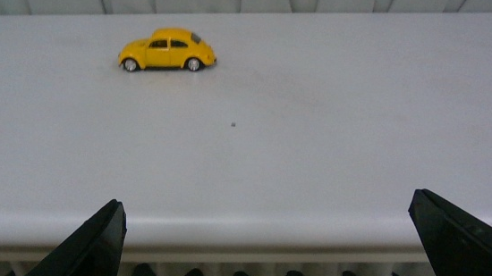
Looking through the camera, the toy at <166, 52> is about 46.9 cm away.
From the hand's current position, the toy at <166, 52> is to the left.
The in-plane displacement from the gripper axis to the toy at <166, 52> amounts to 8.4 cm left and 8.5 cm down.
